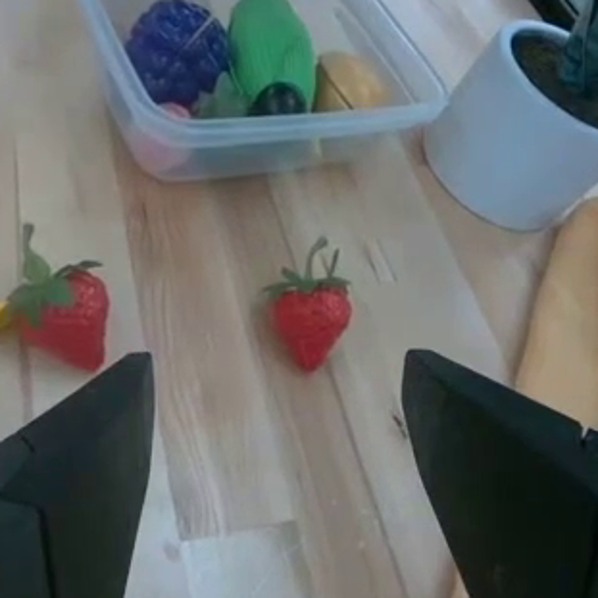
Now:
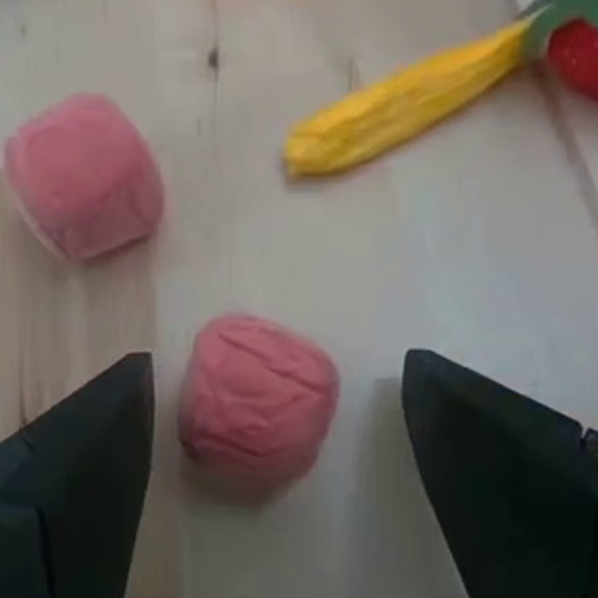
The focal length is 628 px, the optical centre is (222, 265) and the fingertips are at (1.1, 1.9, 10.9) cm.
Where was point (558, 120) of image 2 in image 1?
[24, 361]
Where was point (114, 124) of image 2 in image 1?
out of view
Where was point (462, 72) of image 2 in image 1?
out of view
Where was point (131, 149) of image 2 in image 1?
out of view
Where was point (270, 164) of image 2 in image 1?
out of view
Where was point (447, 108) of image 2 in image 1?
out of view
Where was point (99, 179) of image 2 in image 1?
out of view
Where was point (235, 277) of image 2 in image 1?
out of view
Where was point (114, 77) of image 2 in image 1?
out of view
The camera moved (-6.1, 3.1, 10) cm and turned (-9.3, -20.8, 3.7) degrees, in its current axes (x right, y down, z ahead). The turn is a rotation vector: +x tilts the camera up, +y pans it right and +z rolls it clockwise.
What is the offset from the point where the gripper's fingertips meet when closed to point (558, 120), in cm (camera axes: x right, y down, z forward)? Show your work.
In image 1: (24, 361)
Lens distortion: small
Corrected for the turn = (24, 361) rotated by (9.3, 20.8, -3.7) degrees = (262, 260)
Disparity in x = 262 - 558 = -296 px
Pixels from centre = 262 - 222 = 40 px
Depth = (focal length * move right - pixels from centre * move ahead) / disparity = (628 * (-6.1) - 40 * 10) / (-296) = (-3830.8 - 400) / (-296) = -4230.8 / (-296) = 14.3 cm
Right of the camera = (x - centre x) * depth / focal length = (558 - 222) * 14.3 / 628 = 7.7 cm
Down from the camera = (y - centre y) * depth / focal length = (120 - 265) * 14.3 / 628 = -3.3 cm
Offset = (right, down, depth) - fingertips = (7.7, -3.3, 14.3) - (1.1, 1.9, 10.9) = (6.6, -5.2, 3.4) cm
Between the fingers? no
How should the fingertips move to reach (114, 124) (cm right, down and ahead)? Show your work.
In image 1: out of view, so can't triangulate
Estimated depth: about 11.6 cm
Right of the camera = (x - centre x) * depth / focal length = (114 - 222) * 11.6 / 628 = -2.0 cm
Down from the camera = (y - centre y) * depth / focal length = (124 - 265) * 11.6 / 628 = -2.6 cm
Offset = (right, down, depth) - fingertips = (-2.0, -2.6, 11.6) - (1.1, 1.9, 10.9) = (-3.1, -4.5, 0.7) cm
Between the fingers? no
